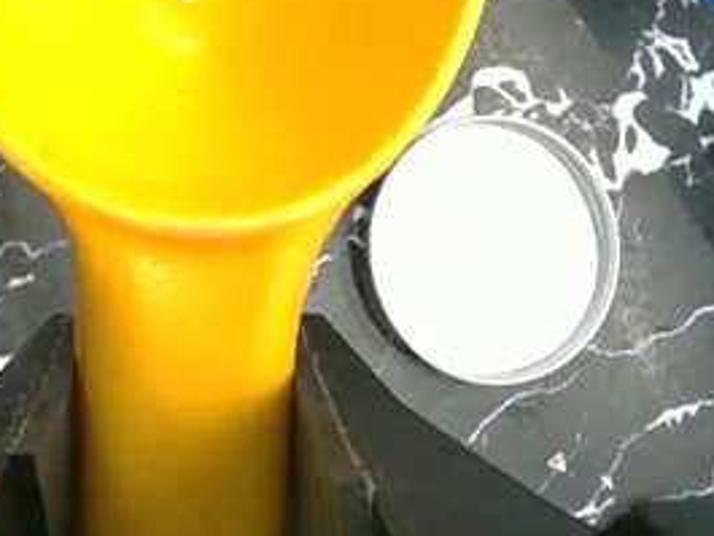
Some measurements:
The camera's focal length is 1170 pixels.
depth at the surface at (230, 52): 4.4 in
the surface at (157, 351)/the surface at (596, 464) farther from lens: the surface at (596, 464)
depth to the surface at (187, 313): 4.4 in
distance from camera to the surface at (211, 39): 4.4 in
viewer distance to the surface at (623, 68): 16.1 in
the surface at (241, 14) camera distance: 4.5 in
